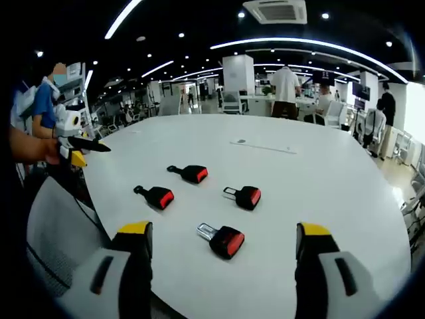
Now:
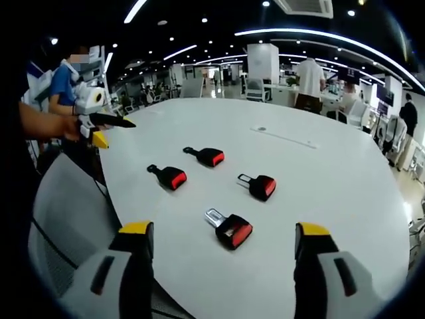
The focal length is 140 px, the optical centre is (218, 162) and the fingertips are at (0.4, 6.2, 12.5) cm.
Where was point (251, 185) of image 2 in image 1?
[237, 197]
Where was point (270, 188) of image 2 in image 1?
[256, 197]
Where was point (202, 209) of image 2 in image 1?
[193, 225]
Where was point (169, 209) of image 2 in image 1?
[160, 227]
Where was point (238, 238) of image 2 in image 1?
[232, 248]
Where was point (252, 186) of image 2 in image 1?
[238, 197]
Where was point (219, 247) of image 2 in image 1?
[214, 258]
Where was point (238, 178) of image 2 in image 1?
[224, 191]
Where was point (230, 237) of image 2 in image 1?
[224, 247]
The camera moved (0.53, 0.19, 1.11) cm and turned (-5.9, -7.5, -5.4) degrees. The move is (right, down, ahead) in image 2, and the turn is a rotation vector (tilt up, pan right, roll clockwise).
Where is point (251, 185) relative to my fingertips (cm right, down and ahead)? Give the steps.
In image 1: (237, 197)
Lens distortion: small
Corrected for the turn = (237, 197) rotated by (5.9, 7.5, 5.4) degrees = (253, 185)
Disparity in x = 253 - 251 = 2 px, too small to triangulate
Estimated depth ~ 28.8 cm
Right of the camera ~ 7.0 cm
Down from the camera ~ 4.9 cm
From the fingertips = (right, down, depth) - fingertips = (7.0, 4.9, 28.8) - (0.4, 6.2, 12.5) = (6.6, -1.3, 16.3) cm
If I closed now, would that point be between the fingertips? no
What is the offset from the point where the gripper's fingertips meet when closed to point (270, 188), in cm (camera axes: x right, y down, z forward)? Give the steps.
In image 1: (256, 197)
Lens distortion: small
Corrected for the turn = (256, 197) rotated by (5.9, 7.5, 5.4) degrees = (272, 188)
Disparity in x = 272 - 270 = 2 px, too small to triangulate
Estimated depth ~ 27.2 cm
Right of the camera ~ 10.8 cm
Down from the camera ~ 5.3 cm
From the fingertips = (right, down, depth) - fingertips = (10.8, 5.3, 27.2) - (0.4, 6.2, 12.5) = (10.4, -0.9, 14.7) cm
If I closed now, would that point be between the fingertips? no
